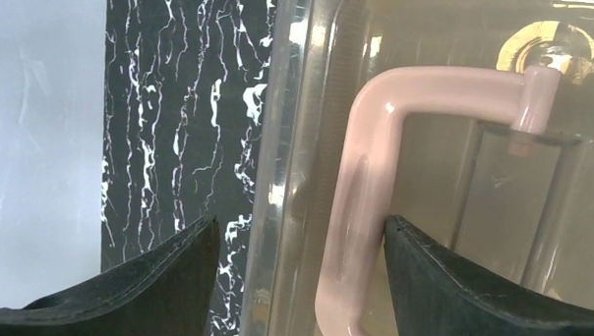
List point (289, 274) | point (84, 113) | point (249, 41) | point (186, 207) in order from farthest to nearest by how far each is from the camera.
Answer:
point (84, 113), point (186, 207), point (249, 41), point (289, 274)

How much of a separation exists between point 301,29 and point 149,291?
10.4 cm

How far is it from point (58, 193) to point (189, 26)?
31.9 cm

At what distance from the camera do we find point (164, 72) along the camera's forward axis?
508mm

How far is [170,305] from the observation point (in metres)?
0.096

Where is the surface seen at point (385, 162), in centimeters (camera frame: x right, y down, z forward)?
(2.7, -0.2, 13.3)

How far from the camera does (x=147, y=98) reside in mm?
532

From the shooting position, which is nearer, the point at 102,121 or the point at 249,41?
the point at 249,41

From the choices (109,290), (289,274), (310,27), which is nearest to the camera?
(109,290)

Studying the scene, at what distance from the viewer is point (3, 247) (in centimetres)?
56.9

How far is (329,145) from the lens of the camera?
0.152m

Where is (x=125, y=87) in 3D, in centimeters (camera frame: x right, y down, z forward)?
(-22.2, -10.3, 55.4)

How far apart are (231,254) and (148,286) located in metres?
0.416

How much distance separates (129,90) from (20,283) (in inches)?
12.53

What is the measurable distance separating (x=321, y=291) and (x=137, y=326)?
8.8 cm

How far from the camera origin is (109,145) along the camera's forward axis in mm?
592

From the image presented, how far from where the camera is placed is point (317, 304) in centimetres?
15.7

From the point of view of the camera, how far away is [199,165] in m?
0.498

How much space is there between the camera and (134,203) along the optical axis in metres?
0.581

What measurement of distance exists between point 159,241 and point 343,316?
0.454 m

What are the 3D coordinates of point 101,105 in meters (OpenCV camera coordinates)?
(-0.269, -0.086, 0.591)

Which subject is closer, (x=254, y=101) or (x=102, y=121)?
(x=254, y=101)
